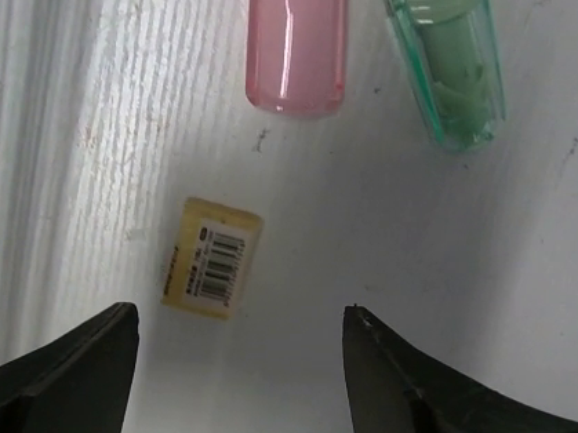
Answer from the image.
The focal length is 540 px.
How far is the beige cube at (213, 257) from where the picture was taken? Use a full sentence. From the viewpoint of this photo, the beige cube at (213, 257) is 15.8 cm away.
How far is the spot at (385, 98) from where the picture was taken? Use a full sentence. From the viewpoint of this photo, the spot at (385, 98) is 16.3 cm away.
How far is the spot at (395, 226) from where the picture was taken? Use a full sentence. From the viewpoint of this photo, the spot at (395, 226) is 17.1 cm away.
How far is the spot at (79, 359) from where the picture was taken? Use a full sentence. From the viewpoint of this photo, the spot at (79, 359) is 9.9 cm away.
